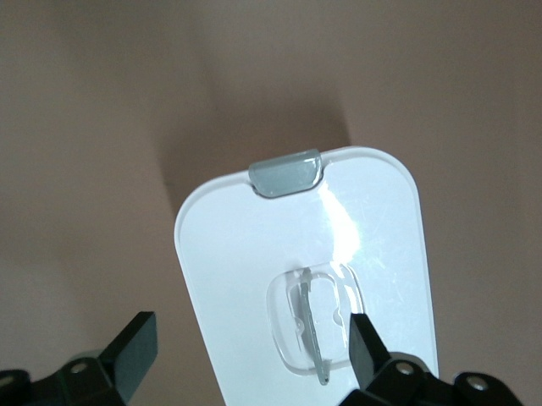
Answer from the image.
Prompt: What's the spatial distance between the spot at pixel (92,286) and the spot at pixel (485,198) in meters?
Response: 0.587 m

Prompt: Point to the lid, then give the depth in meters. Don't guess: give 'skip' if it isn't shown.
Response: (305,279), 0.323 m

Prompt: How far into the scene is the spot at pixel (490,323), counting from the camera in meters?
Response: 0.520 m

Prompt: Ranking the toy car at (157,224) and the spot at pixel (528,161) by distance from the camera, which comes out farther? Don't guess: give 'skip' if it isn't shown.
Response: skip

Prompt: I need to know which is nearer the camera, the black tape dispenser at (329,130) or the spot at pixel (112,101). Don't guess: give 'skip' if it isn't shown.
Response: skip

